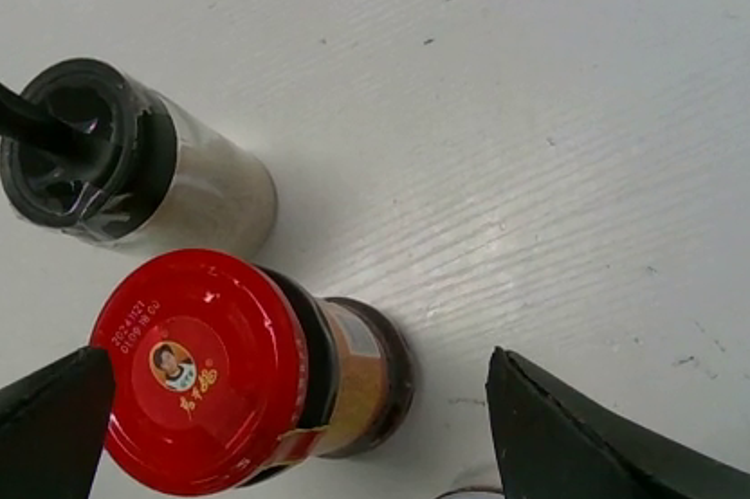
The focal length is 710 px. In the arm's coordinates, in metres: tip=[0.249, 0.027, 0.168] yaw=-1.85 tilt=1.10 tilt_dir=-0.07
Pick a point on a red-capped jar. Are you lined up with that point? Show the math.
Red-capped jar: pixel (246, 375)
Going straight down, the gripper lands at: (452, 390)
Error right in the image ≈ -0.025 m
Error up in the image ≈ -0.001 m
Image right, in the arm's axes = (cos(yaw), sin(yaw)) = (cos(-1.85), sin(-1.85)) = (-0.276, -0.961)
Image up, in the arm's axes = (-sin(yaw), cos(yaw)) = (0.961, -0.276)
Move = error right · image right + error up · image up = -0.025 · (-0.276, -0.961) + (-0.001) · (0.961, -0.276) = (0.006, 0.024) m
New position = tip + move = (0.249, 0.027) + (0.006, 0.024) = (0.255, 0.051) m
Distance to move = √(0.006² + 0.024²) = 0.025 m
Lined up (within 0.02 m)? 0.025 ≥ 0.02, so no
